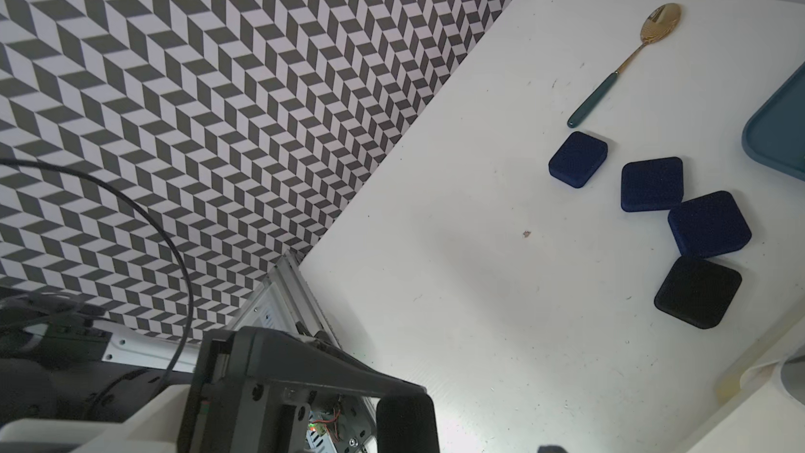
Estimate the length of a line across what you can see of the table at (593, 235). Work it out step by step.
Physical size ≈ 54.0 cm
Opposite edges: (433, 100), (738, 356)
Apparent size = √((738 - 433)² + (356 - 100)²) = 398 px
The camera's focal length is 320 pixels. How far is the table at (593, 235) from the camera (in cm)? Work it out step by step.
Depth = focal length × physical size / apparent size = 320 × 54.0 / 398 = 43.4 cm
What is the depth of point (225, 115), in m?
0.466
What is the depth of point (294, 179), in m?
0.579
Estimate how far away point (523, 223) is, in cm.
44.6
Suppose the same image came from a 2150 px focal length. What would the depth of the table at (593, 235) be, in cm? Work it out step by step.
Depth = focal length × physical size / apparent size = 2150 × 54.0 / 398 = 291.7 cm
